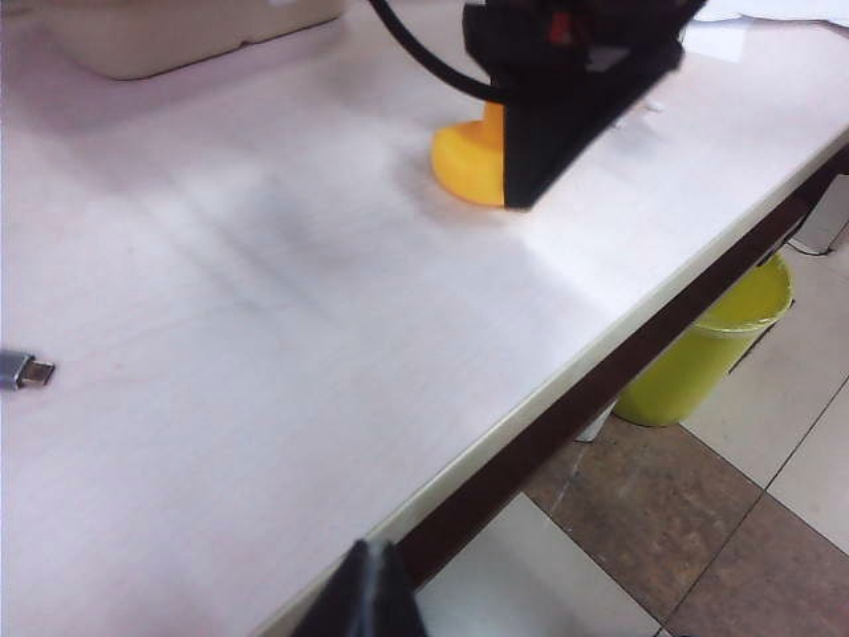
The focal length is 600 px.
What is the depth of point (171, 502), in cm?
16.6
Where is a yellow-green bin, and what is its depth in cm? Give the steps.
Location: (710, 345)
Opposite edges: (635, 423), (790, 274)
Span in the image = sqrt((790 - 635)^2 + (423 - 274)^2) = 215 px
Real span: about 32.9 cm
Depth = focal length * real span / span in the image = 600 * 32.9 / 215 = 91.8 cm
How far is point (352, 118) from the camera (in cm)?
28.6
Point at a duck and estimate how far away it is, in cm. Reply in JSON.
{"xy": [467, 162], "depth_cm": 24.3}
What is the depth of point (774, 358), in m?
1.143
